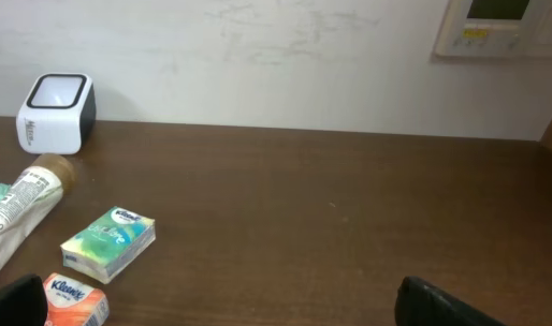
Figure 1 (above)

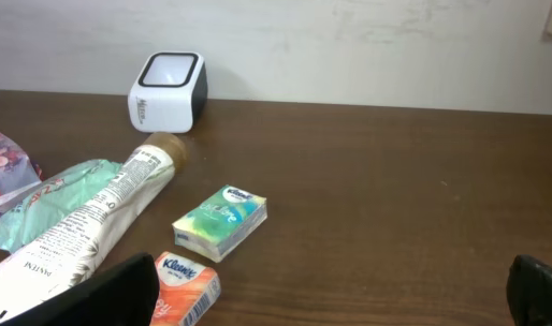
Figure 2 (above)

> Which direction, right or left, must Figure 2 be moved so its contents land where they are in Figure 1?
Left
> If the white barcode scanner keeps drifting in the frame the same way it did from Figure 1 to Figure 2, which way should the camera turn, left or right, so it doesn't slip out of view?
Right
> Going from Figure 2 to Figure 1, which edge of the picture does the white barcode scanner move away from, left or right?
Right
